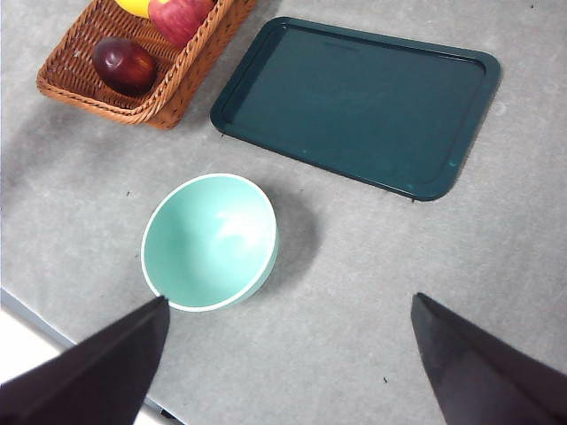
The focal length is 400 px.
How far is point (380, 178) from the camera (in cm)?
36.5
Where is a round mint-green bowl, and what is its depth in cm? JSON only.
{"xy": [211, 241], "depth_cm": 39.0}
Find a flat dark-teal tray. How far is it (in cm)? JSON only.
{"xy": [362, 106], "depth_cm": 40.3}
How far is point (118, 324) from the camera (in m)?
0.101
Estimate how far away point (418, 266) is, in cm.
33.1
